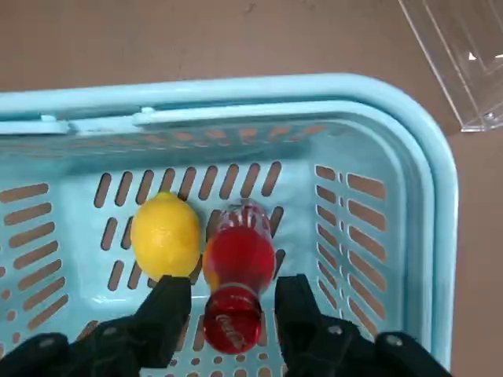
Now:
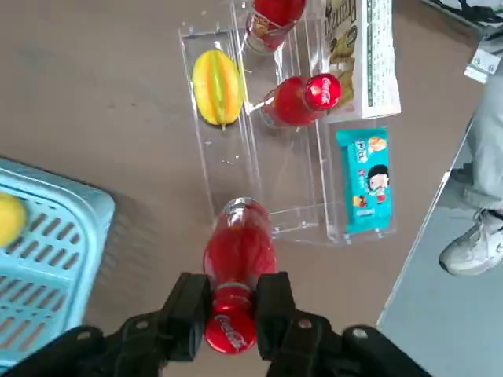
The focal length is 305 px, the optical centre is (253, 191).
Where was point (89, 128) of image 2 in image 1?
[231, 57]
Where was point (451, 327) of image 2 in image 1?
out of view
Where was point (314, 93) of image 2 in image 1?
out of view
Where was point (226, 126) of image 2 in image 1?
out of view
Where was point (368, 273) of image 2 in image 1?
out of view
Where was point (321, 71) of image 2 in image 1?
out of view
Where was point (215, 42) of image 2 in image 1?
out of view
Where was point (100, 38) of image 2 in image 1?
out of view
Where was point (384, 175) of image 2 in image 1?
out of view
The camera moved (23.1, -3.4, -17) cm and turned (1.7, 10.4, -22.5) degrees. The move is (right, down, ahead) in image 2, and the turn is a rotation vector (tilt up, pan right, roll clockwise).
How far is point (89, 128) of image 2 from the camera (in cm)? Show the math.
In image 1: (231, 57)
Lens distortion: small
With the camera's turn undone = (231, 57) rotated by (-1.7, -10.4, 22.5) degrees = (228, 57)
Shift in x = 228 − 89 = 139 px
Pixels from centre = 228 − 253 = -25 px
Depth = (focal length × move right − pixels from centre × move ahead) / shift = (305 × 23.1 − (-25) × (-17)) / 139 = (7045.5 − 425) / 139 = 6620.5 / 139 = 47.6 cm
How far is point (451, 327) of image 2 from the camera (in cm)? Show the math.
In image 1: out of view, so can't triangulate
Estimated depth ≈ 129.3 cm
